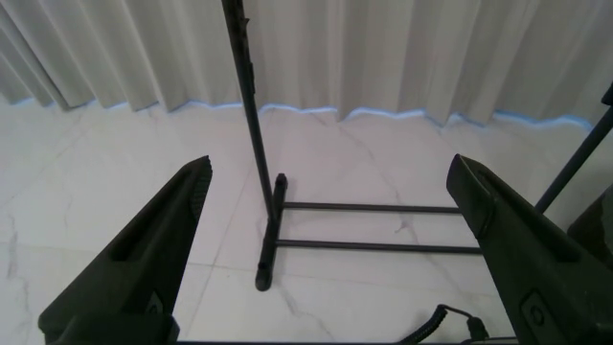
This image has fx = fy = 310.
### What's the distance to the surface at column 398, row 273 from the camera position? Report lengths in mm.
about 837 mm

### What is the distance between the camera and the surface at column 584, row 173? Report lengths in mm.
about 1073 mm

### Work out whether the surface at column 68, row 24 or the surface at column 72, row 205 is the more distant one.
the surface at column 68, row 24

